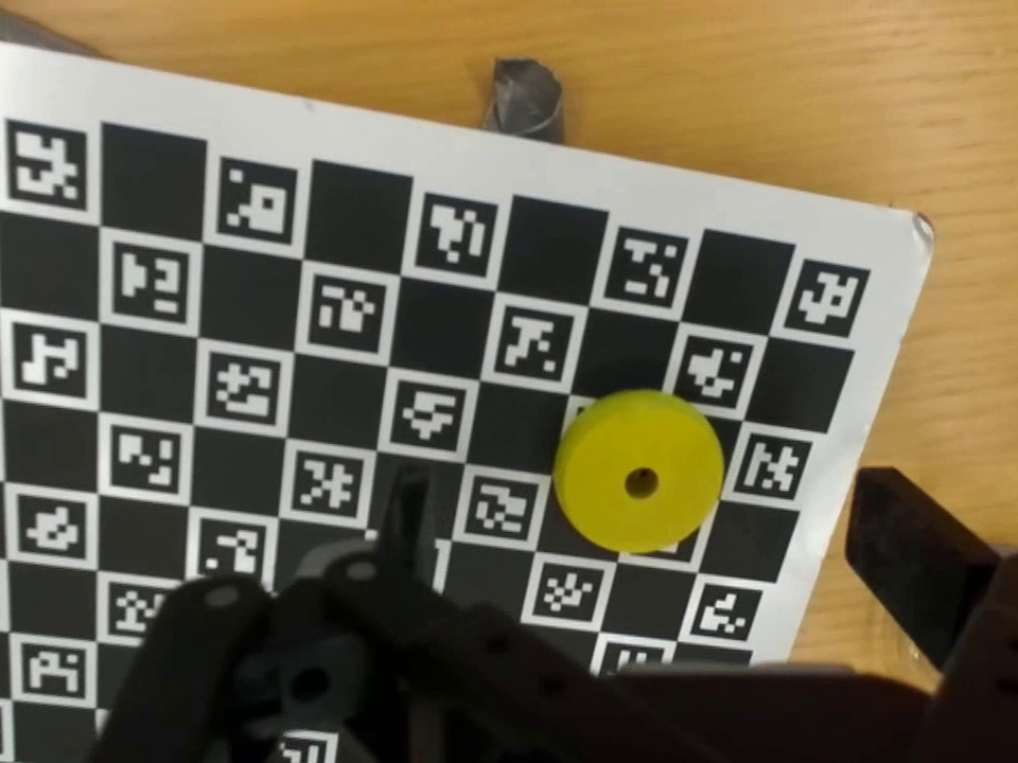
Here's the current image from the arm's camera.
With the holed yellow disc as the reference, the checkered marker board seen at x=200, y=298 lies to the left in the picture.
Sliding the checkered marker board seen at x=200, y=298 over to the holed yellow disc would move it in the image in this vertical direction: down.
